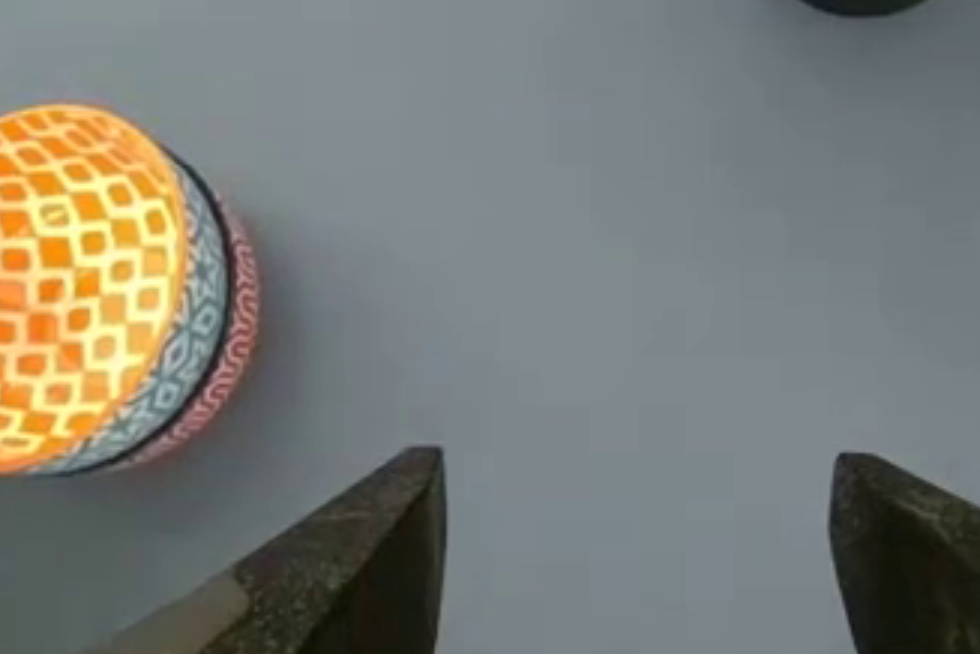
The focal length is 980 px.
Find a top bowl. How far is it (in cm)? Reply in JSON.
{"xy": [34, 286], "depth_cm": 30.6}
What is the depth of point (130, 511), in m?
0.359
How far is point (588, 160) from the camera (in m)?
0.362
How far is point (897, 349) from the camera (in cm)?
33.8
